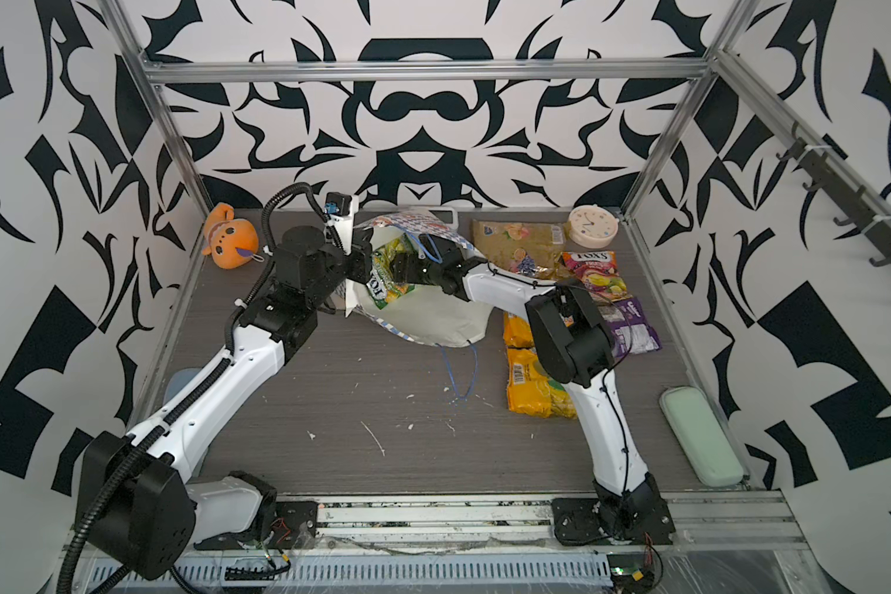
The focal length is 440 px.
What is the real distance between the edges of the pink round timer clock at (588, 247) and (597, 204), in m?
0.13
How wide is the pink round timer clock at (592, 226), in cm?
12.9
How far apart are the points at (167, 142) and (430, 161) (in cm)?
64.8
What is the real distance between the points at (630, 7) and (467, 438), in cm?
89.4
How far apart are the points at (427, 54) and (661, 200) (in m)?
0.70
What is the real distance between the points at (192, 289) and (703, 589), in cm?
116.3
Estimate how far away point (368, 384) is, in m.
0.92
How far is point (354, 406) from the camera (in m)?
0.90
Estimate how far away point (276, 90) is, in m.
1.01
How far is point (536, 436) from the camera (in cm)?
84.9
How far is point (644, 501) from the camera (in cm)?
65.5
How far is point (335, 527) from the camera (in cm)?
76.4
